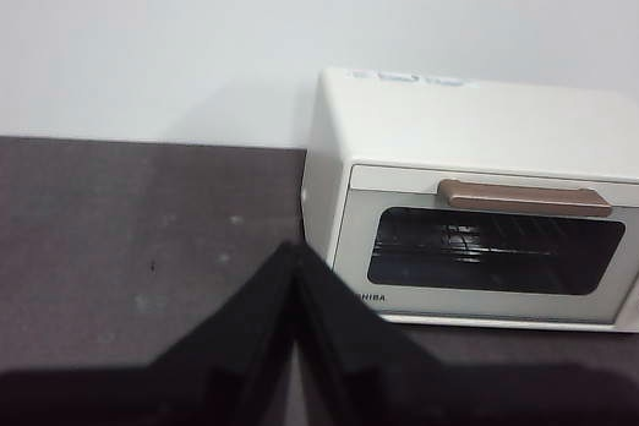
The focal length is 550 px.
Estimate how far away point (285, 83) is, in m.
0.806
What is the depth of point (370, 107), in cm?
53.1
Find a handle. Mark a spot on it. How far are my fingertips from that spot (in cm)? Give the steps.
Where the fingertips would meet: at (297, 281), depth ≈ 12.3 cm
Handle: at (462, 195), depth ≈ 43.4 cm
Ahead = object depth - fingertip depth = 43.4 - 12.3 = 31.1 cm
Right of the fingertips ≈ 13.1 cm
Down from the fingertips ≈ 0.7 cm
Straight-line distance = √(ahead² + right² + down²) = √(31.1² + 13.1² + 0.7²) = 33.8 cm
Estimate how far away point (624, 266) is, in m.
0.517
